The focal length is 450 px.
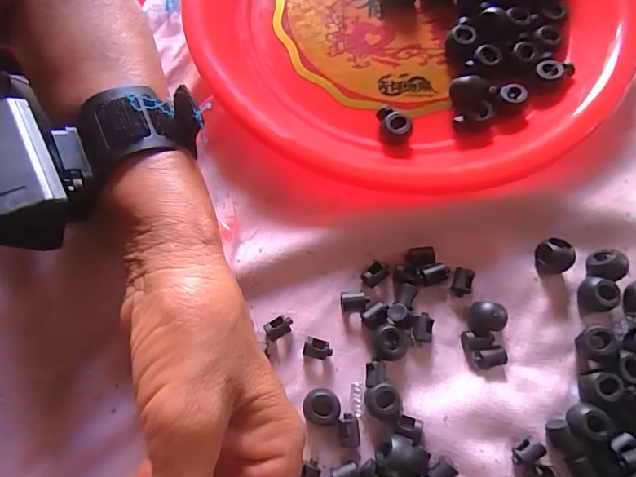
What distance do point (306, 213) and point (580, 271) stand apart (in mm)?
147

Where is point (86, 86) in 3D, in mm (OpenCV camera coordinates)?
(-111, -73, 210)

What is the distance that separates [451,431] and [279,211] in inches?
5.52

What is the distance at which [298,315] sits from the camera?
241mm

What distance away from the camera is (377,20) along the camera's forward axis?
0.289m

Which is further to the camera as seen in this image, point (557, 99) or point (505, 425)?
point (557, 99)

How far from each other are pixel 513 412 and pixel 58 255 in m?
0.248

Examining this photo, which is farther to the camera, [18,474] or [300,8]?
[300,8]

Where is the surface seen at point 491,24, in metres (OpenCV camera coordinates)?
(0.101, -0.126, 0.278)

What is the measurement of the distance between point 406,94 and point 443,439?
0.190m

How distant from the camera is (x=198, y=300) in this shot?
16.1 cm

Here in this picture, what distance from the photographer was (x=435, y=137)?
272mm

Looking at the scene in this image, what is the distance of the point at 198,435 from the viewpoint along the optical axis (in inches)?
5.69

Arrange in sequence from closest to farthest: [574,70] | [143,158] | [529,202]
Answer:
[143,158] → [529,202] → [574,70]

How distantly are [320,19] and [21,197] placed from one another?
0.206m

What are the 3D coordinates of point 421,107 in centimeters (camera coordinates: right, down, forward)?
(6.1, -7.8, 27.6)

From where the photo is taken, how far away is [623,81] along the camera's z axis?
0.863 feet

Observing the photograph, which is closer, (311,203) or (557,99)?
(311,203)

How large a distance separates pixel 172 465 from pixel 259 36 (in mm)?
249

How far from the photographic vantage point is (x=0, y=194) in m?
0.178

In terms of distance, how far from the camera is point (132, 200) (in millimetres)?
188

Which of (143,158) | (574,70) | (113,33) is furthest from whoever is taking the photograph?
(574,70)

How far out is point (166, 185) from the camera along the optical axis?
18.9cm
